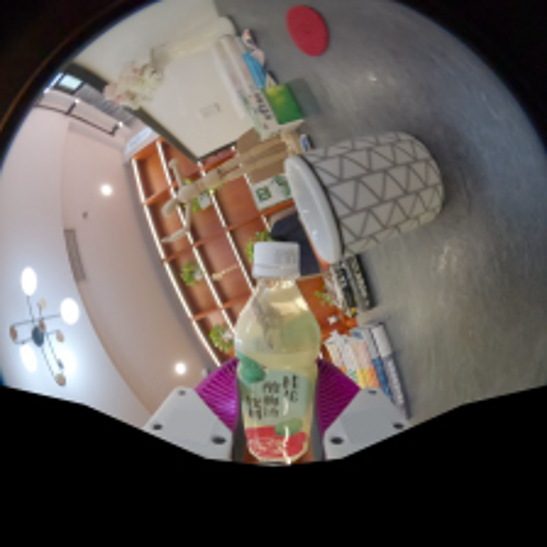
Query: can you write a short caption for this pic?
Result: gripper view of a room with lit shelves
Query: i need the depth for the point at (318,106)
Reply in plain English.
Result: Roughly 8.3 in from the viewpoint.
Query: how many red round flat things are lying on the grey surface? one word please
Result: one
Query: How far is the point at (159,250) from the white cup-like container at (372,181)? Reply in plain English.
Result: Looks like 105.7 in.
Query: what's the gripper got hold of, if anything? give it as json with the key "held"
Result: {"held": "plastic drink bottle with a white cap"}
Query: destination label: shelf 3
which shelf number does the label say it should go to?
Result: the label says it should go to shelf 3.
